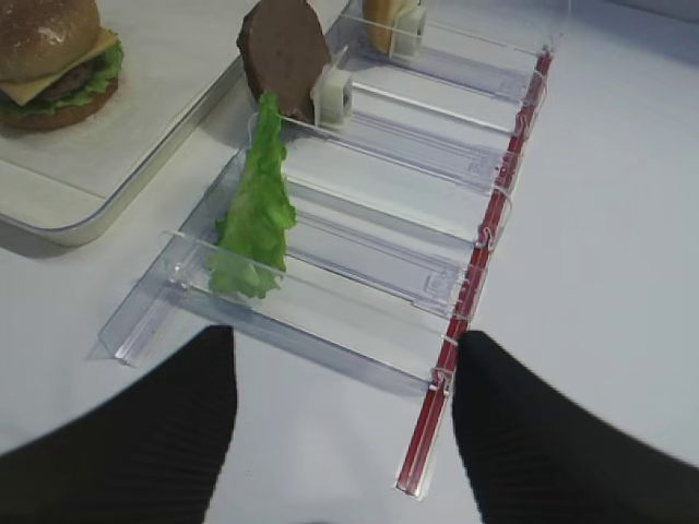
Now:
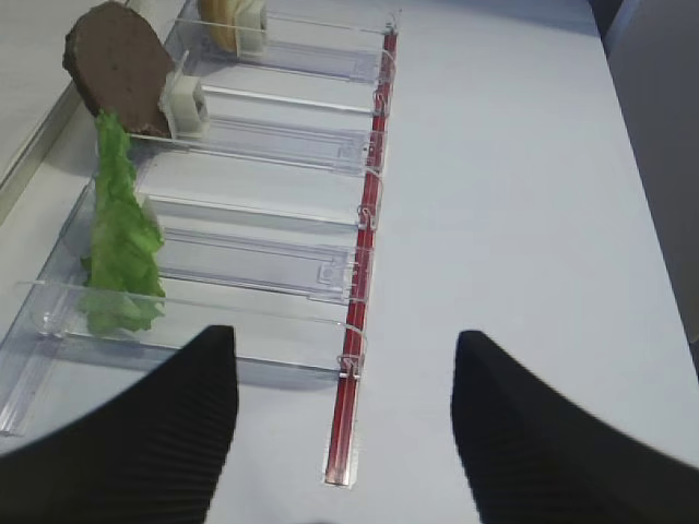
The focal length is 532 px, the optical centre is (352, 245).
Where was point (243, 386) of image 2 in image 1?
[335, 373]
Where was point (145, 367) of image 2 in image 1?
[250, 332]
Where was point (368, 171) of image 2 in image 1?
[496, 191]
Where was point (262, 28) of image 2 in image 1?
[418, 34]
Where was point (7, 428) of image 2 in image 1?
[125, 358]
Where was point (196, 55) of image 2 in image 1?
[350, 50]
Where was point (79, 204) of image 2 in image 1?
[224, 172]
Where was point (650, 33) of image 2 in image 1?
out of view
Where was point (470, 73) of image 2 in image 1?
[624, 110]
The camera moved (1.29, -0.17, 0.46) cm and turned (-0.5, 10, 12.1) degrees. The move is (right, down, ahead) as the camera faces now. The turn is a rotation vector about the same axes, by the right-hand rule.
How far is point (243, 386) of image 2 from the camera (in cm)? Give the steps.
In image 1: (335, 373)
Lens distortion: small
Corrected for the turn = (335, 373) rotated by (0.5, -10, -12.1) degrees = (269, 381)
Disparity in x = 269 - 243 = 26 px
Pixels from centre = 269 - 352 = -83 px
Depth = (focal length * move right - pixels from centre * move ahead) / disparity = (532 * 1.29 - (-83) * 0.46) / 26 = (686.28 - (-38.18)) / 26 = 724.46 / 26 = 27.9 cm
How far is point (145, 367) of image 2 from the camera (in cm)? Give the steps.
In image 1: (250, 332)
Lens distortion: small
Corrected for the turn = (250, 332) rotated by (0.5, -10, -12.1) degrees = (172, 362)
Disparity in x = 172 - 145 = 27 px
Pixels from centre = 172 - 352 = -180 px
Depth = (focal length * move right - pixels from centre * move ahead) / disparity = (532 * 1.29 - (-180) * 0.46) / 27 = (686.28 - (-82.8)) / 27 = 769.08 / 27 = 28.5 cm
